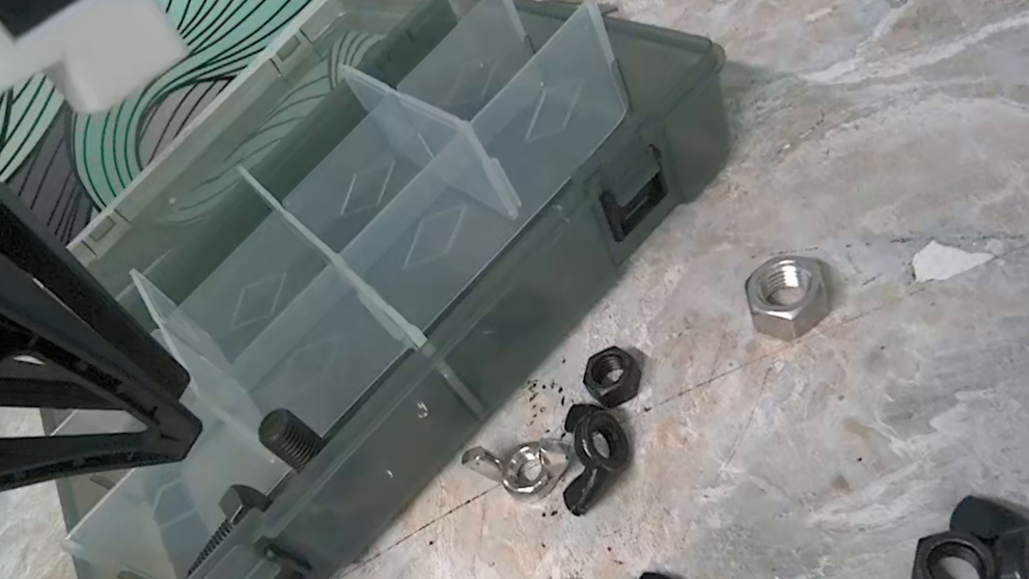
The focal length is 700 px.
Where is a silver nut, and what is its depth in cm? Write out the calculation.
Position in the image: (784, 286)
Opposite edges: (779, 255), (796, 337)
Apparent size = sqrt((796 - 779)^2 + (337 - 255)^2) = 84 px
True size ≈ 2.8 cm
Depth = focal length * true size / apparent size = 700 * 2.8 / 84 = 23.3 cm
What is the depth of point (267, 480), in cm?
30.1
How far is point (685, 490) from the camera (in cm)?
22.4
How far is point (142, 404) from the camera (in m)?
0.208
